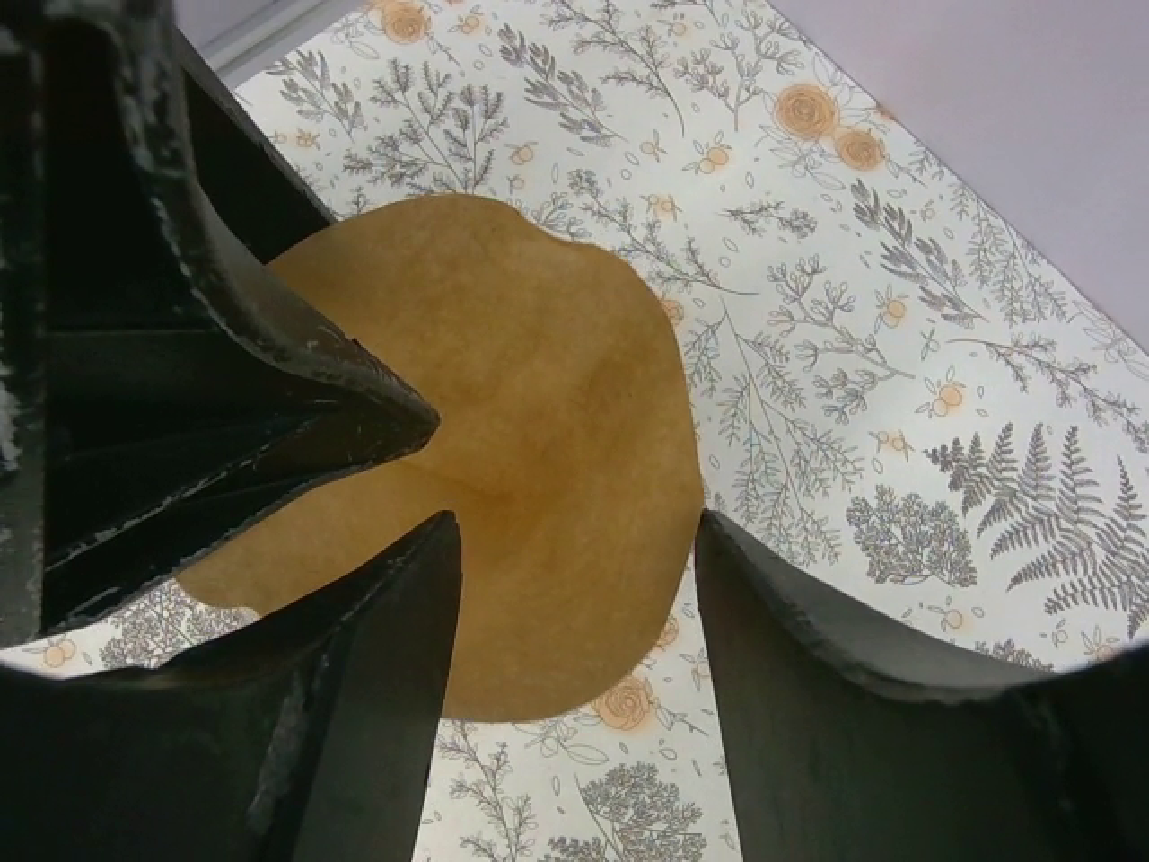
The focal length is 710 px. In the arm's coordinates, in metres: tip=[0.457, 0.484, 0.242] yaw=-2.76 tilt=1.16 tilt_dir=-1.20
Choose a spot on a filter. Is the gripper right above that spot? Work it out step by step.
Filter: at (523, 451)
Where the gripper would land: (572, 540)
Error right in the picture: about -0.012 m
Error up in the picture: about 0.023 m
Picture right, in the arm's axes = (cos(yaw), sin(yaw)) = (cos(-2.76), sin(-2.76)) = (-0.928, -0.372)
Picture up, in the arm's axes = (-sin(yaw), cos(yaw)) = (0.372, -0.928)
Move = error right * picture right + error up * picture up = -0.012 * (-0.928, -0.372) + 0.023 * (0.372, -0.928) = (0.020, -0.017) m
Goal = tip + move = (0.457, 0.484) + (0.020, -0.017) = (0.477, 0.467) m
Length of the move = sqrt(0.020^2 + (-0.017)^2) = 0.026 m
Lined up (within 0.02 m)? 0.026 >= 0.02, so no
